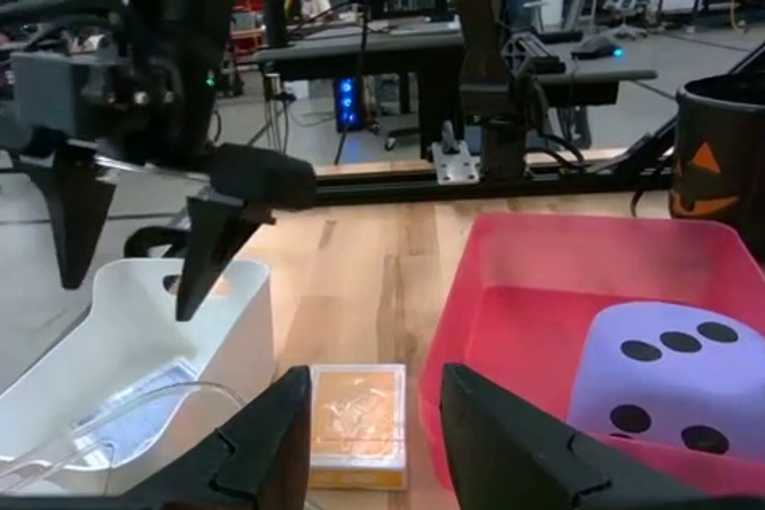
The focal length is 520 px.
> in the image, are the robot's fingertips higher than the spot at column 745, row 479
yes
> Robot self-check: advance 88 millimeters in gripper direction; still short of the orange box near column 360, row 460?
yes
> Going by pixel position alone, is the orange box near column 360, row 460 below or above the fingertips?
below
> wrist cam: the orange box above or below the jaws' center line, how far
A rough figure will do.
down: 130 millimeters
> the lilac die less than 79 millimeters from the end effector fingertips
no
